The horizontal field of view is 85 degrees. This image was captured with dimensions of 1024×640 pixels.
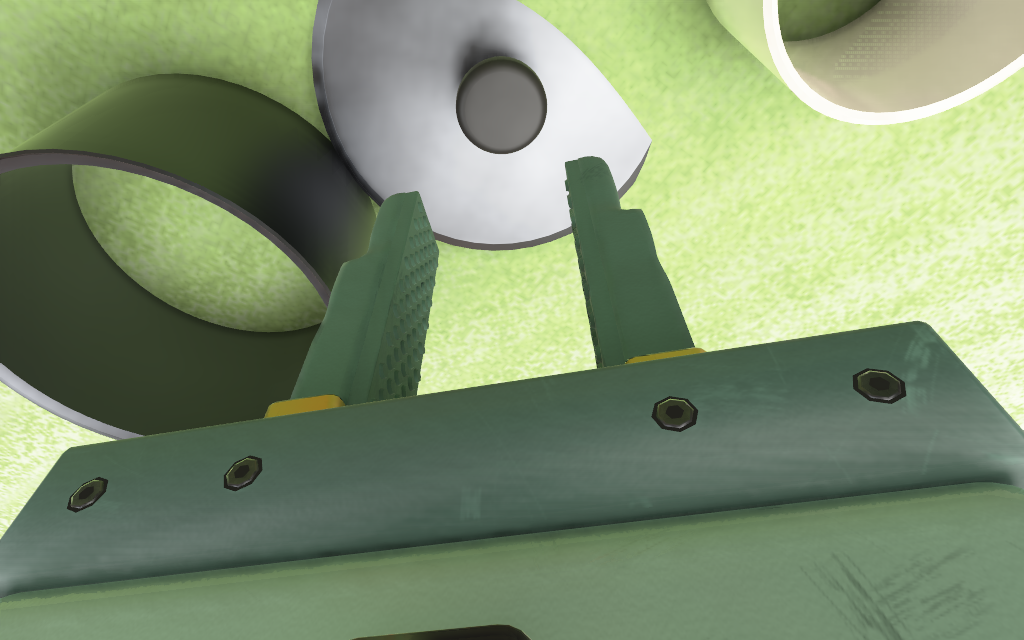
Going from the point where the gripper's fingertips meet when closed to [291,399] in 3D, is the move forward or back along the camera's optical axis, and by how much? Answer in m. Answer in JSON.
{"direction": "back", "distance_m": 0.061}

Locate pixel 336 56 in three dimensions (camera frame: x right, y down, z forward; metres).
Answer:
(-0.075, -0.113, 0.238)

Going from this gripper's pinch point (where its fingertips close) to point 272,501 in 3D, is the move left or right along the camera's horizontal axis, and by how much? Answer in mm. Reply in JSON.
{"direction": "left", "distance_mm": 23}

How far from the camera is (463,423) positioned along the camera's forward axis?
2.56 inches

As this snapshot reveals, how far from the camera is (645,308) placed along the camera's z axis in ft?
0.30

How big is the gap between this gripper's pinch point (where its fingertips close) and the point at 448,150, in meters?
0.13

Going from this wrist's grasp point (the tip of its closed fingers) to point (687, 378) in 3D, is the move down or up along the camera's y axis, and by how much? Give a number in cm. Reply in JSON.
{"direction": "down", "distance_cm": 3.7}

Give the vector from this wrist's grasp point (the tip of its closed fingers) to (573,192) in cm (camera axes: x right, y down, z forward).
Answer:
(1.8, 0.1, -2.2)

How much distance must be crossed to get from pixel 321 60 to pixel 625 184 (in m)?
0.15

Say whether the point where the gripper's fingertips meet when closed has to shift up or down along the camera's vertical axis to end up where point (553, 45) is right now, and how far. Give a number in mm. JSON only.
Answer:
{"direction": "up", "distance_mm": 88}

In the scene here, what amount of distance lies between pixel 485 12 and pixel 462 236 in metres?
0.10

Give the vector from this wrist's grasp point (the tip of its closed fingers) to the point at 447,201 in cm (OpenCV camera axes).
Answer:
(-2.9, -3.0, 13.0)

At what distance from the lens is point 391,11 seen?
0.752 ft

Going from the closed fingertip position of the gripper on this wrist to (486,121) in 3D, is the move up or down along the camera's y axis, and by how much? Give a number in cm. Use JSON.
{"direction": "up", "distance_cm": 5.2}

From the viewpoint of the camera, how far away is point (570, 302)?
1.093 ft

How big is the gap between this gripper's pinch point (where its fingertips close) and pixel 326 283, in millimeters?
101

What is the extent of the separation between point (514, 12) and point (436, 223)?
104 mm

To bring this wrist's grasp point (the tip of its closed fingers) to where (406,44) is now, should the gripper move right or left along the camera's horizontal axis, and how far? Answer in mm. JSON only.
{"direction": "left", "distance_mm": 41}

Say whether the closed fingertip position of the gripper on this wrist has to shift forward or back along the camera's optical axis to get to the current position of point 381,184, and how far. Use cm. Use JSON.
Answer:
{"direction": "forward", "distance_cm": 12.3}

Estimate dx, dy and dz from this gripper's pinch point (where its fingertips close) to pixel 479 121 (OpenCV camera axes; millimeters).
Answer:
(-10, -52, 80)
